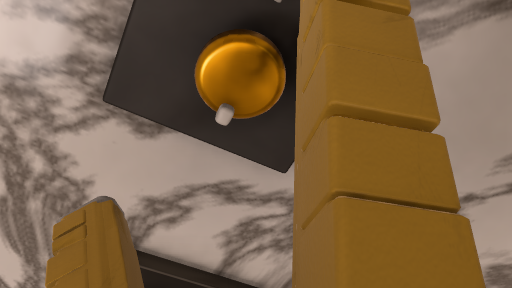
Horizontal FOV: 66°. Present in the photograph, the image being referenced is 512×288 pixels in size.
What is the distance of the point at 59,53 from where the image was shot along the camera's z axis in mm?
182

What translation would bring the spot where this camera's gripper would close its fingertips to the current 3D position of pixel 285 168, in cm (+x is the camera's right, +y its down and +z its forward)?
(1.0, 0.6, 6.8)

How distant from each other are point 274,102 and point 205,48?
0.034 m

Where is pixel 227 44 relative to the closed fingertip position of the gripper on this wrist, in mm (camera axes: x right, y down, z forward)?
(-16, -43, 4)

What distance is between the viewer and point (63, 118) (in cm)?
20.1

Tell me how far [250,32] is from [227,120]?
35 mm

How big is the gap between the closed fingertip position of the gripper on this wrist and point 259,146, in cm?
6.1

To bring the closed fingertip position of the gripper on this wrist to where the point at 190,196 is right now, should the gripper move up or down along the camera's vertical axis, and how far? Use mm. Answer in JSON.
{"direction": "down", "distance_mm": 24}

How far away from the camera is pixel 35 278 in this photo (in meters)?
0.271

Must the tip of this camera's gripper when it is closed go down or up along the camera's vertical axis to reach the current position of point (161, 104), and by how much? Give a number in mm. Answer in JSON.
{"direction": "up", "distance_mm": 25}

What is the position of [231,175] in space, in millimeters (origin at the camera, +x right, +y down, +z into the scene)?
(-14, 18, 222)

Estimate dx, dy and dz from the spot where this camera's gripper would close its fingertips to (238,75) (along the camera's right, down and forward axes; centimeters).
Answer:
(-1.2, -3.3, 1.1)

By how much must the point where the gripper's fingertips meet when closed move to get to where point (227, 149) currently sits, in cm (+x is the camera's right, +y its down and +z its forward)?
(-2.0, -0.4, 6.1)

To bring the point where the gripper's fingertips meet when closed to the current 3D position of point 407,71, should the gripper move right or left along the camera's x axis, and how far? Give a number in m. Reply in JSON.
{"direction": "right", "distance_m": 0.017}

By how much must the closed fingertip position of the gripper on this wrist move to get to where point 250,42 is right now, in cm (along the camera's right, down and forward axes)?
(-0.8, -4.4, 0.4)

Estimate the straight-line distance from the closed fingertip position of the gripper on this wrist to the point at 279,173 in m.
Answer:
0.081

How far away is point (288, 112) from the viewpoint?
19.1 cm

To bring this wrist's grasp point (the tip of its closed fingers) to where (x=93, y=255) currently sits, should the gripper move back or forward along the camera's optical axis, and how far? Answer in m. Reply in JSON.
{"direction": "back", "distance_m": 0.023}

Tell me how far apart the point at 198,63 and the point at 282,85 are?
0.033 m

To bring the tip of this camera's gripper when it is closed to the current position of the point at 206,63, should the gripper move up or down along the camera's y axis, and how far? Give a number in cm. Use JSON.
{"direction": "up", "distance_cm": 3.7}
